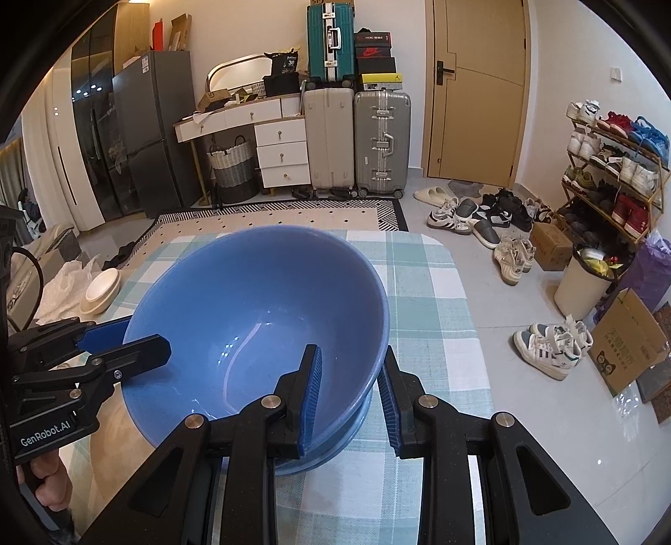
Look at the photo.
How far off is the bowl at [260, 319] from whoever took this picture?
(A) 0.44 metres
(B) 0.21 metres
B
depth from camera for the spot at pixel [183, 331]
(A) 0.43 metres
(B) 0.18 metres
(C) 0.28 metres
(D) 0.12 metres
B
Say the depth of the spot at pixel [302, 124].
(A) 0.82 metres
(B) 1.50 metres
B
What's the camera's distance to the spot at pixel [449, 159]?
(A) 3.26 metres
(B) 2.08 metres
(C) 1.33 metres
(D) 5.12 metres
B
